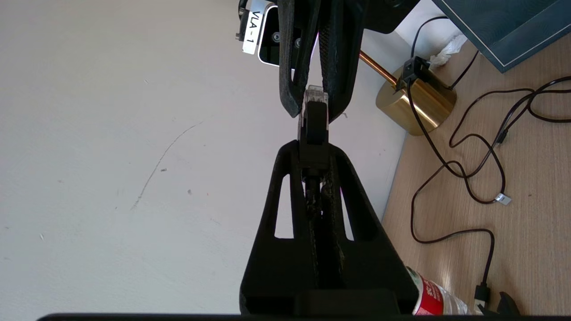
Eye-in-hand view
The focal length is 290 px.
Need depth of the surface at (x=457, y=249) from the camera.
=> The surface at (x=457, y=249) sits about 0.381 m away.
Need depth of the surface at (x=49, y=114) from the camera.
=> The surface at (x=49, y=114) sits about 0.357 m away.
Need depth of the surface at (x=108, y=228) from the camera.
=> The surface at (x=108, y=228) sits about 0.350 m away.
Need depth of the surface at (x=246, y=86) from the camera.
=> The surface at (x=246, y=86) sits about 0.494 m away.
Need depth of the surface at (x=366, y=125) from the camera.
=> The surface at (x=366, y=125) sits about 0.594 m away.
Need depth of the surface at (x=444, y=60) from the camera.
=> The surface at (x=444, y=60) sits about 0.681 m away.
